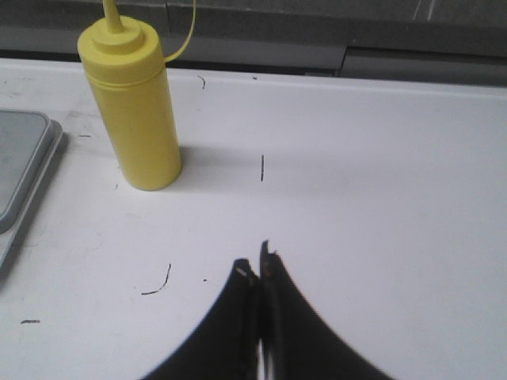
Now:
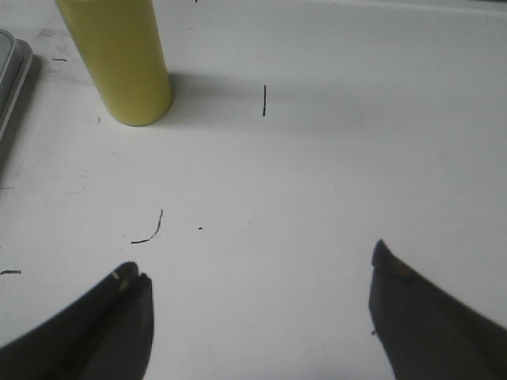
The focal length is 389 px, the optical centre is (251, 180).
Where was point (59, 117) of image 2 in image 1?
[82, 184]
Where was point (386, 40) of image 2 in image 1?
[367, 117]
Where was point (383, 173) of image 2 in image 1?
[369, 230]
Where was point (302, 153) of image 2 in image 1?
[296, 213]
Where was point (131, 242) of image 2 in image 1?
[142, 293]
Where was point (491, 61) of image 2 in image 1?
[460, 133]
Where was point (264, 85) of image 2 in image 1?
[262, 154]
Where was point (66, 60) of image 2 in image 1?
[91, 136]
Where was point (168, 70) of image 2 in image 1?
[179, 144]
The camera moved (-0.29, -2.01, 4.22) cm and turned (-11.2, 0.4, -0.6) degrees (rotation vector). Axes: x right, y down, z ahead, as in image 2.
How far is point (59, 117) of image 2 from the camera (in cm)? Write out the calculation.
In image 1: (82, 184)
Lens distortion: small
Without the rotation = (82, 184) rotated by (11.2, -0.4, 0.6) degrees = (76, 105)
Parallax in x = 76 - 59 = 17 px
Pixels from centre = 76 - 251 = -175 px
Depth = (focal length * move right - pixels from centre * move ahead) / parallax = (389 * (-0.29) - (-175) * 4.22) / 17 = (-112.81 - (-738.5)) / 17 = 625.69 / 17 = 36.8 cm
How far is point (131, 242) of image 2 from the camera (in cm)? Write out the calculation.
In image 1: (142, 293)
Lens distortion: small
Without the rotation = (142, 293) rotated by (11.2, -0.4, 0.6) degrees = (142, 213)
Parallax in y = 213 - 242 = -29 px
Pixels from centre = 213 - 180 = 33 px
Depth = (focal length * move down - pixels from centre * move ahead) / parallax = (389 * (-2.01) - 33 * 4.22) / (-29) = (-781.89 - 139.26) / (-29) = -921.15 / (-29) = 31.8 cm
